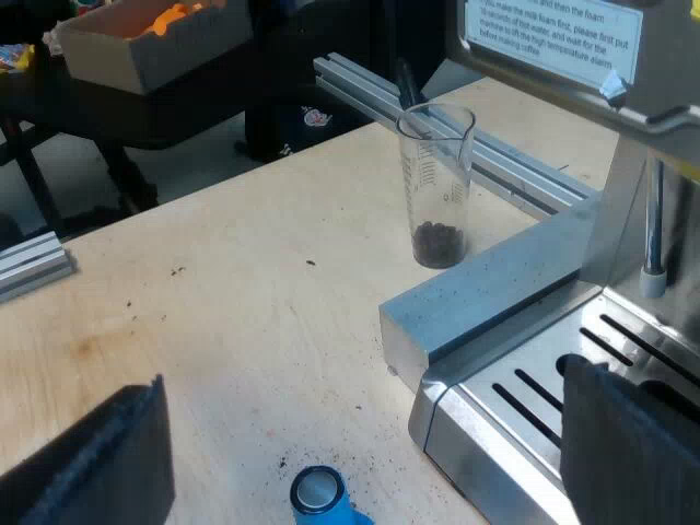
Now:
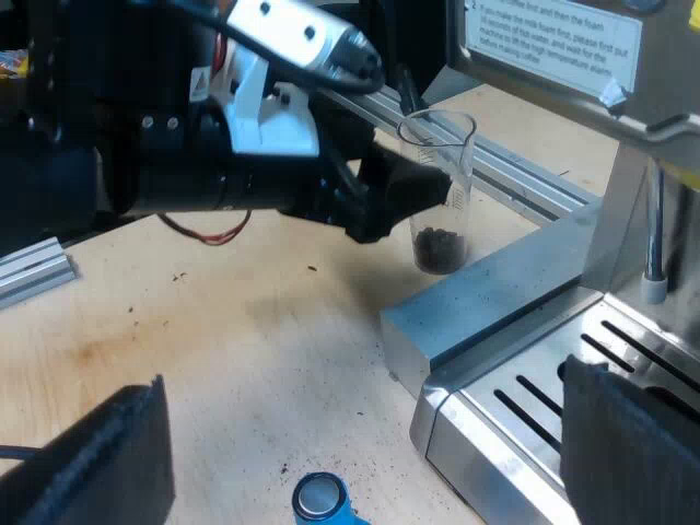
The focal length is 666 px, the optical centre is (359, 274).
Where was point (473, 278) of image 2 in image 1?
[471, 272]
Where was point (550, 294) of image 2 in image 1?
[549, 288]
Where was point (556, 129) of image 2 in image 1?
[555, 123]
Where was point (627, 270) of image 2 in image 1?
[626, 264]
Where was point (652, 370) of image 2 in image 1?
[651, 363]
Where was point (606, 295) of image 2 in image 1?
[605, 289]
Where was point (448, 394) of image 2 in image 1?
[447, 388]
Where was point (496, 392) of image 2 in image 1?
[494, 385]
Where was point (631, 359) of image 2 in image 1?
[630, 353]
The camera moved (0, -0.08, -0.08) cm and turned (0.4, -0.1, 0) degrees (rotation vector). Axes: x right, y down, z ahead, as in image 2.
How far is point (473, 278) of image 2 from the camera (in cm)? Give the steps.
In image 1: (471, 272)
Lens distortion: small
Corrected for the turn = (471, 272) rotated by (-0.4, 0.1, 0) degrees = (472, 277)
Parallax in x = 472 - 473 = -1 px, too small to triangulate
Estimated depth ≈ 41.8 cm
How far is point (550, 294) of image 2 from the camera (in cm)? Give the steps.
In image 1: (549, 288)
Lens distortion: small
Corrected for the turn = (549, 288) rotated by (-0.4, 0.1, 0) degrees = (550, 293)
Parallax in y = 293 - 294 = -1 px, too small to triangulate
Estimated depth ≈ 40.3 cm
